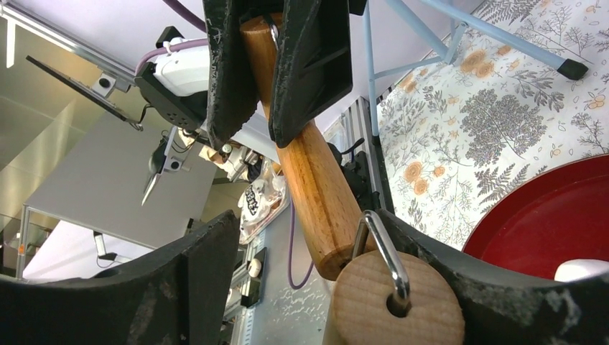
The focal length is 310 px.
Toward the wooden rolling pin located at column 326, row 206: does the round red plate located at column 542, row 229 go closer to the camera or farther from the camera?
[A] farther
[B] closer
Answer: B
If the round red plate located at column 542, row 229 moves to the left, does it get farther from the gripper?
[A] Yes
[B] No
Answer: B
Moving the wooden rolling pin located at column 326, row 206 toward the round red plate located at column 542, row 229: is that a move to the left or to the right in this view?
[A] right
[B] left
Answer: A
